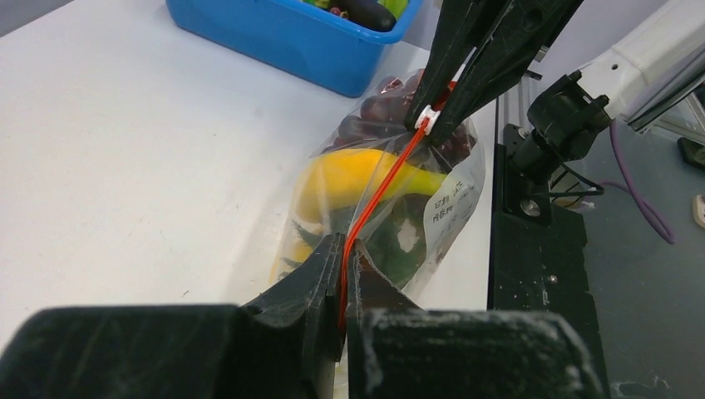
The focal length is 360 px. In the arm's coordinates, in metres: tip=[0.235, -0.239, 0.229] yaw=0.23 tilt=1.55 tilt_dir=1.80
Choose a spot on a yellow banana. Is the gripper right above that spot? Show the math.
Yellow banana: at (343, 174)
Where the gripper would land: (300, 370)
Gap right in the picture ≈ 0.003 m
Gap up in the picture ≈ 0.068 m
Picture right, in the arm's axes = (cos(yaw), sin(yaw)) = (cos(0.23), sin(0.23)) = (0.974, 0.228)
Picture up, in the arm's axes = (-sin(yaw), cos(yaw)) = (-0.228, 0.974)
Move = gap right * picture right + gap up * picture up = 0.003 * (0.974, 0.228) + 0.068 * (-0.228, 0.974) = (-0.013, 0.067) m
Target = tip + move = (0.235, -0.239) + (-0.013, 0.067) = (0.222, -0.172) m
Length of the move = sqrt((-0.013)^2 + 0.067^2) = 0.068 m
Lined up (within 0.02 m)? 0.068 >= 0.02, so no
